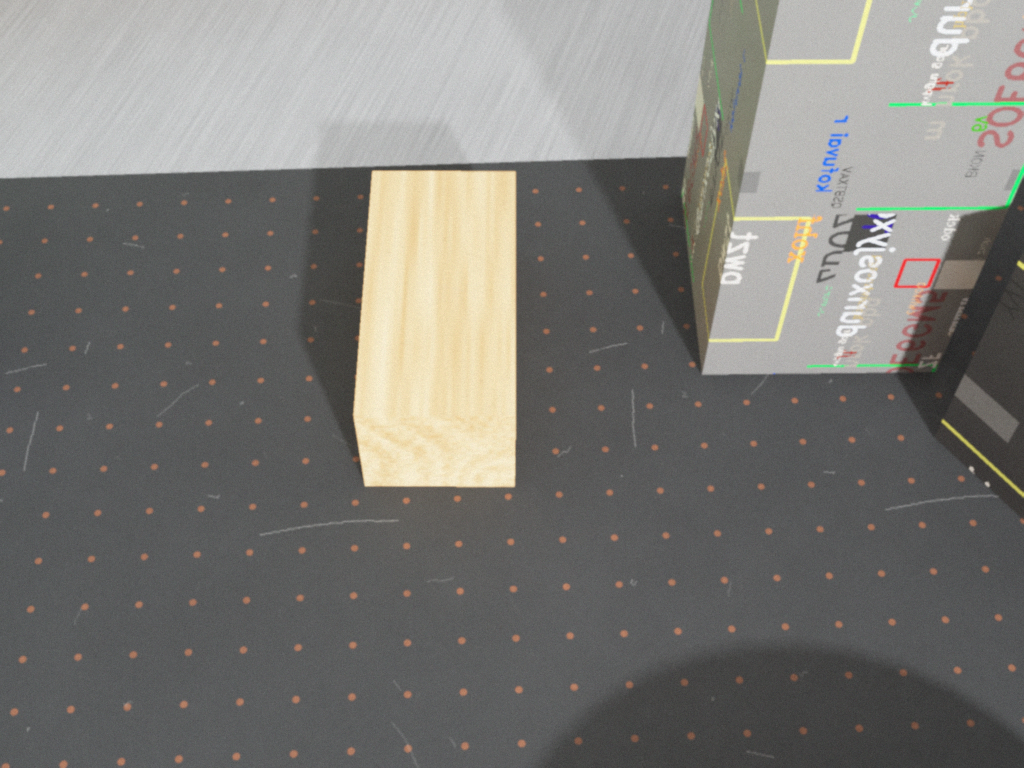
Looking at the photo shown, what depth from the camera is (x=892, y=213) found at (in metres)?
0.359

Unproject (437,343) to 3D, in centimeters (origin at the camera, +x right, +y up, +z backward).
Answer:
(-2.0, 1.1, -37.9)

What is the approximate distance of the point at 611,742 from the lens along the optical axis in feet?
1.161

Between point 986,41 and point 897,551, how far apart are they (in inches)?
5.65

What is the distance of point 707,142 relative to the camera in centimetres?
40.2

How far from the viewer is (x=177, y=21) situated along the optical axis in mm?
506

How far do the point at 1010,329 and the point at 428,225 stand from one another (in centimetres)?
16.2

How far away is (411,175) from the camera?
41.4 centimetres

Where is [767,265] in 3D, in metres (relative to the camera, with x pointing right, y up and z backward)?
(0.069, 0.032, -0.375)

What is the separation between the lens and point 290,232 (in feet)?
1.475

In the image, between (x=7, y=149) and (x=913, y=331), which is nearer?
(x=913, y=331)

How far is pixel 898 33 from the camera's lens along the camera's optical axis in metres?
0.309

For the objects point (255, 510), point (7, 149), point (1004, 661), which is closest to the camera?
point (1004, 661)

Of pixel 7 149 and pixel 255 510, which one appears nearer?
pixel 255 510

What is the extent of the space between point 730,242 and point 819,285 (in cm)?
3.3

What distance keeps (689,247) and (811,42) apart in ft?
0.443

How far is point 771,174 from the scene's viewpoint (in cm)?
34.6

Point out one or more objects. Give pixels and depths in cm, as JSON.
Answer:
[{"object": "block", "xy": [438, 331], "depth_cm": 38.1}]
